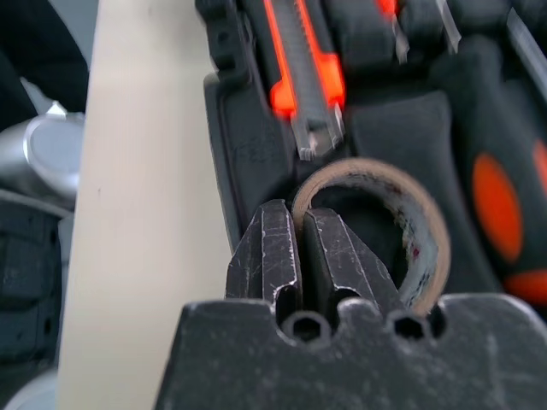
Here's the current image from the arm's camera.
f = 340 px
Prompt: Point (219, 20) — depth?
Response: Roughly 15.2 centimeters.

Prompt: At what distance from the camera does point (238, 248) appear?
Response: Roughly 7.5 centimeters.

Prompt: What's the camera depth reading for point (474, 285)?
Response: Roughly 10.4 centimeters.

